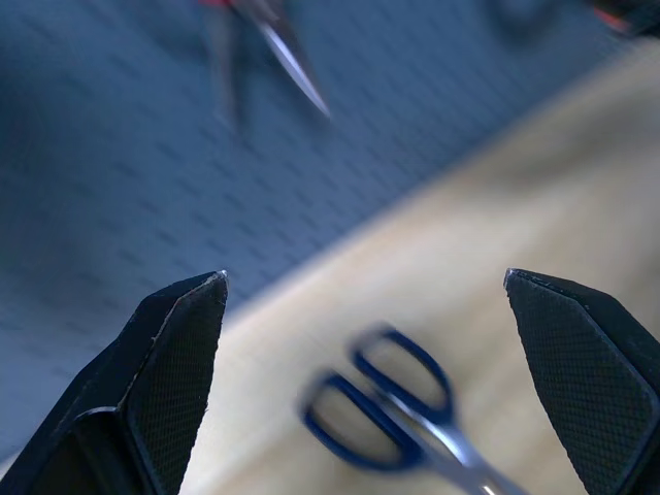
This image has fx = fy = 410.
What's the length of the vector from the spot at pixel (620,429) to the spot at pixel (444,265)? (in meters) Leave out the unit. 0.243
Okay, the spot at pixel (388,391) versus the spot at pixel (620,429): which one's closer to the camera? spot at pixel (620,429)
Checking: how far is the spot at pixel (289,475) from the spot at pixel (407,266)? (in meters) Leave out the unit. 0.165
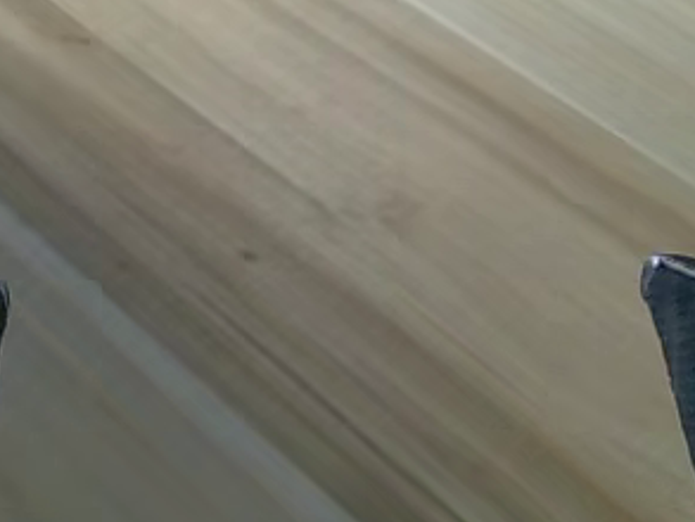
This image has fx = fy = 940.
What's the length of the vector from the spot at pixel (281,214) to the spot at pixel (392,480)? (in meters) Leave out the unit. 0.073
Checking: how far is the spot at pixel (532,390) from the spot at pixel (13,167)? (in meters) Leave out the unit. 0.138
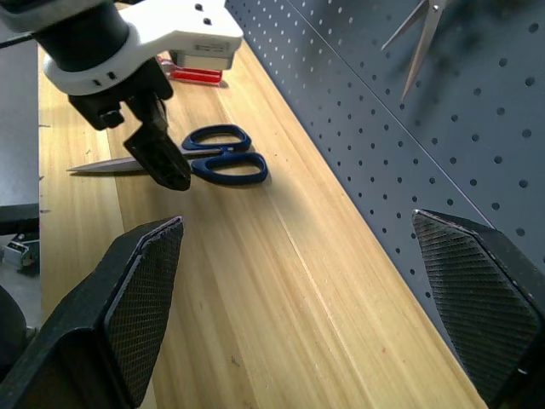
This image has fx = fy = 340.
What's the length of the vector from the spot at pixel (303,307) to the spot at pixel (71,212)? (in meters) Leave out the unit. 0.195
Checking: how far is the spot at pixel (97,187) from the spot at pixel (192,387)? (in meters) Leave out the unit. 0.174
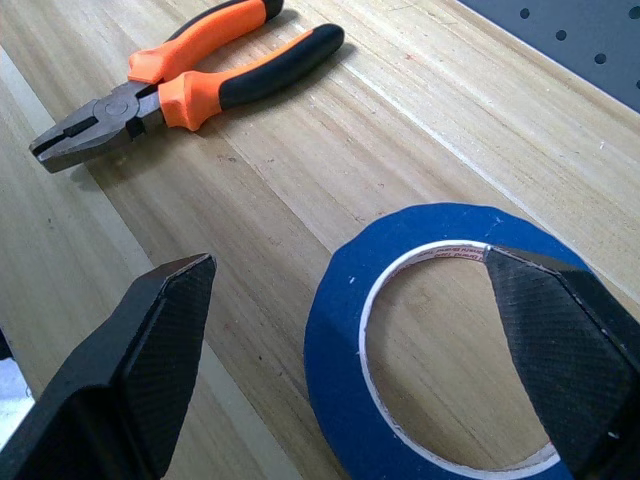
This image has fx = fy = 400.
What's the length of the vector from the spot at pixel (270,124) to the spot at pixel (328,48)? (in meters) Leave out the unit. 0.056
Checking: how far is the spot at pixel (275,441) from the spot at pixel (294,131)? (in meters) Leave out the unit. 0.136
